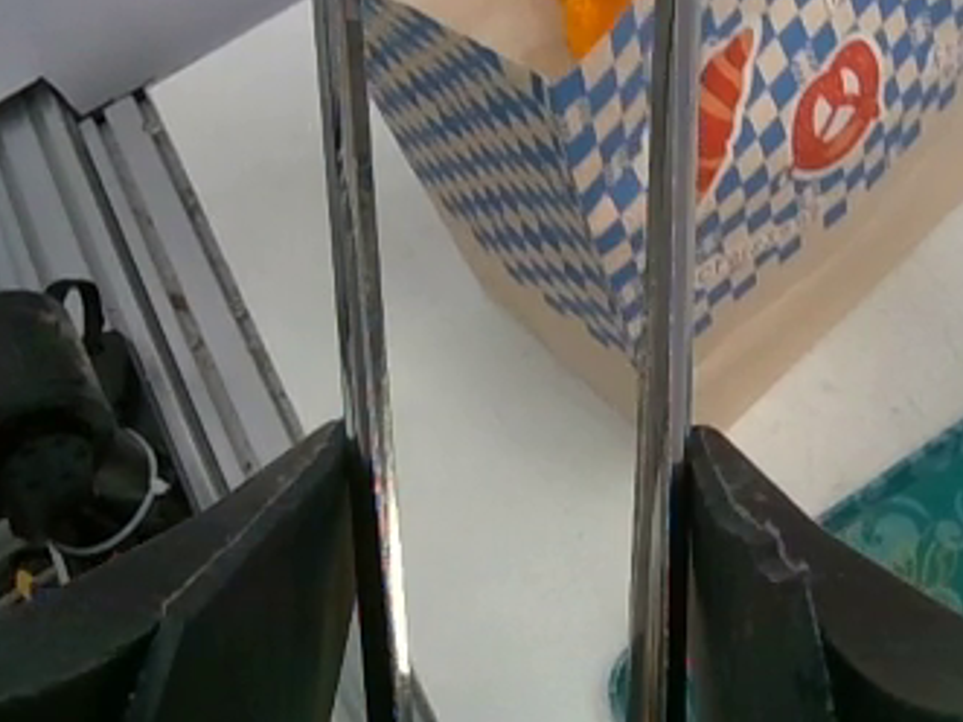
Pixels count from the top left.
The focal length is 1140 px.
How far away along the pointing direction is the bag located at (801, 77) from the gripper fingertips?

0.225 metres.

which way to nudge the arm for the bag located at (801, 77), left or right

Right.

